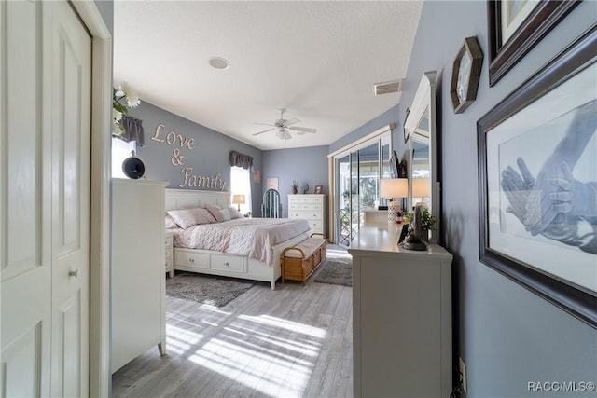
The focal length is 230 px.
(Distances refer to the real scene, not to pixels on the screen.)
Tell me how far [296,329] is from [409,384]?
3.83ft

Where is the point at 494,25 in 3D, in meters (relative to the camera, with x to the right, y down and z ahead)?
(0.65, -0.57, 0.75)

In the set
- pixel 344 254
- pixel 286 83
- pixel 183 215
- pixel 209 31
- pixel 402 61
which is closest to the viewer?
pixel 209 31

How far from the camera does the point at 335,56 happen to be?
2482mm

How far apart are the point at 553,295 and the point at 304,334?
1891mm

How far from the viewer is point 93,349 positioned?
109 cm

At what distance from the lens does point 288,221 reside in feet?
14.2

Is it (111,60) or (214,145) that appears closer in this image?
(111,60)

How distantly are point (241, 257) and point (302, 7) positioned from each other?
288 centimetres

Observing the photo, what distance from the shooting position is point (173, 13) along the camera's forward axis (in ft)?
6.21

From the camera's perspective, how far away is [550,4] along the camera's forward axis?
518 mm

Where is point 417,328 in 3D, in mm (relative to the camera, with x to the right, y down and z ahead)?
(591, 644, 1128)

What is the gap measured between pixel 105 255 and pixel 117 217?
0.40 m

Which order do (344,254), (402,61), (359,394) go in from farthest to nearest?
(344,254) > (402,61) > (359,394)

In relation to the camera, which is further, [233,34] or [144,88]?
[144,88]

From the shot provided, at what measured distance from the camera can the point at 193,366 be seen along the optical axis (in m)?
1.64

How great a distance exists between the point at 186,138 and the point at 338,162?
367 cm

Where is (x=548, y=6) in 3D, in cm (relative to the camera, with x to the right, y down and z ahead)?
(58, -45, 52)

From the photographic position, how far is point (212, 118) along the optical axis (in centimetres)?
454

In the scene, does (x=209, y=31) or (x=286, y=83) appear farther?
(x=286, y=83)

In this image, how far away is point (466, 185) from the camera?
1.03 m

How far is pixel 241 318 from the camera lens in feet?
7.55

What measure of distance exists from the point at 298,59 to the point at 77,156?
89.8 inches
